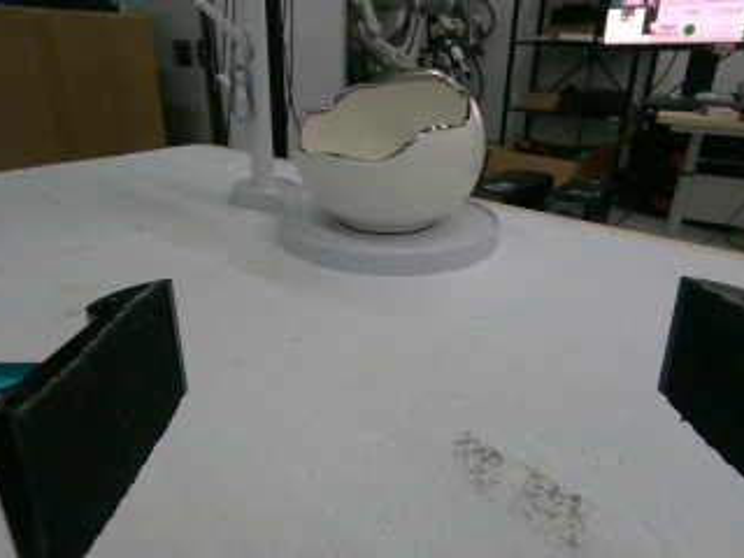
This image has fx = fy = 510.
Question: I need the width of the bowl @ (410, 182). Roughly is fine. Don't use digits.
Answer: Twelve centimetres.

Question: The bowl @ (410, 182) — depth? Roughly is fine. Don't use digits.
Answer: Thirty-one centimetres.

